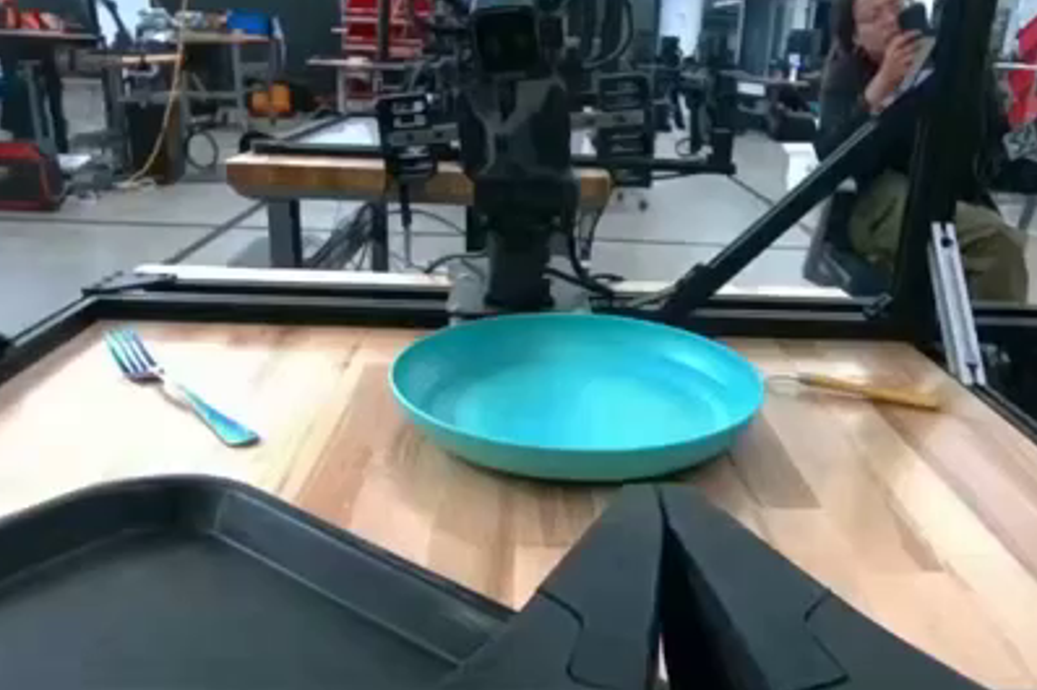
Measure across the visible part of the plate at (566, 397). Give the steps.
Actual size ~ 24.1 cm
Edge pixels: (397, 397), (762, 397)
Size in the image = 762 - 397 = 365 px
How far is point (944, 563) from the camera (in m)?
0.44
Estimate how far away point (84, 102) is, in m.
5.47
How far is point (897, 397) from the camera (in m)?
0.66
